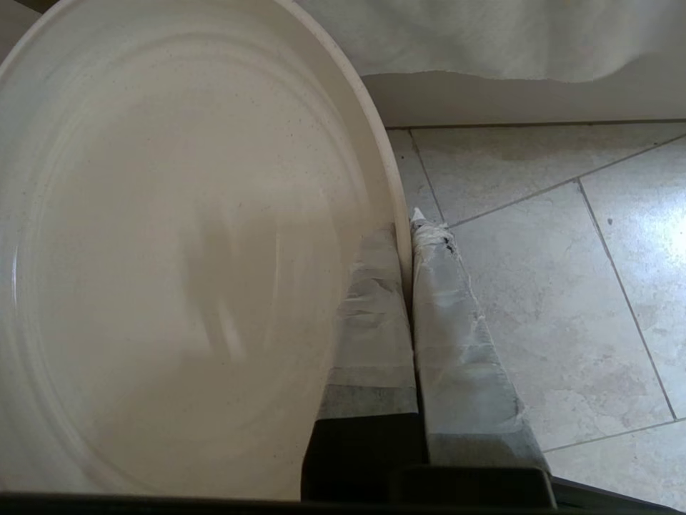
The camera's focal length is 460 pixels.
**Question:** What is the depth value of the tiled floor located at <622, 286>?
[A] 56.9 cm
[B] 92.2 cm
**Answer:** A

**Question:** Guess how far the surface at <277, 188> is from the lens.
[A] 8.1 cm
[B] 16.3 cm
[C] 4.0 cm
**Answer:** B

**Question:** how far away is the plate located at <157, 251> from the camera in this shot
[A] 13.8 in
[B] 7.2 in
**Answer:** B

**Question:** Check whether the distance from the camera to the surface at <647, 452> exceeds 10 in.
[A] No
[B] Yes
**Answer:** B

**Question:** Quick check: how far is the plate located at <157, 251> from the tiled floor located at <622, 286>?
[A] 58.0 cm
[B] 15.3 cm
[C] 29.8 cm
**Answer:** A

